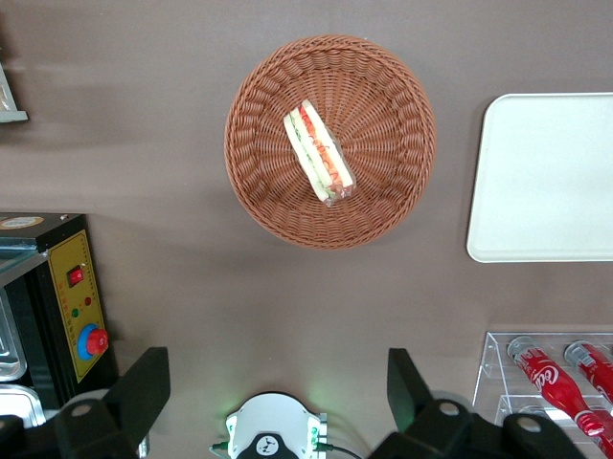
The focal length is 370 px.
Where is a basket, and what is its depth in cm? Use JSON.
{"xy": [383, 115], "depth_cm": 53.8}
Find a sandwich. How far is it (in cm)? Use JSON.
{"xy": [318, 152], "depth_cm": 48.2}
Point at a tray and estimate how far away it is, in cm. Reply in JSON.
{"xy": [546, 176], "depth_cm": 57.9}
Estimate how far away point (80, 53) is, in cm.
52.6
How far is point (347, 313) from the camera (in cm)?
66.8
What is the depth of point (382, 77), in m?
0.506
